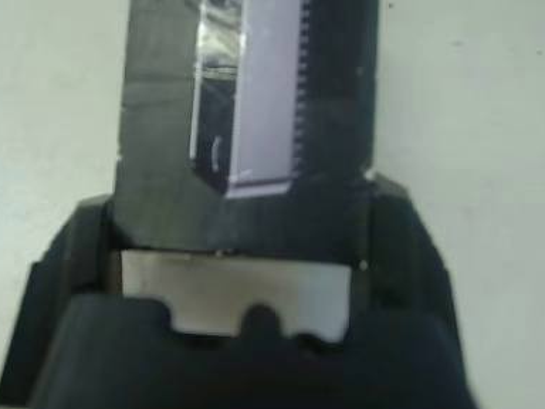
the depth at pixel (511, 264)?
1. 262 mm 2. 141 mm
2
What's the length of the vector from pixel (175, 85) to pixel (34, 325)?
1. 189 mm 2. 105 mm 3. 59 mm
3
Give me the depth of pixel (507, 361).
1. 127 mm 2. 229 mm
1
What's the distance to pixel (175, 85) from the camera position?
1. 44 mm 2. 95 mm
2
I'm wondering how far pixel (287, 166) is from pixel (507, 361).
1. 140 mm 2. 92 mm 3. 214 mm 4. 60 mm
2
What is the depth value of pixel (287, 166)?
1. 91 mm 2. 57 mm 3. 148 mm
1
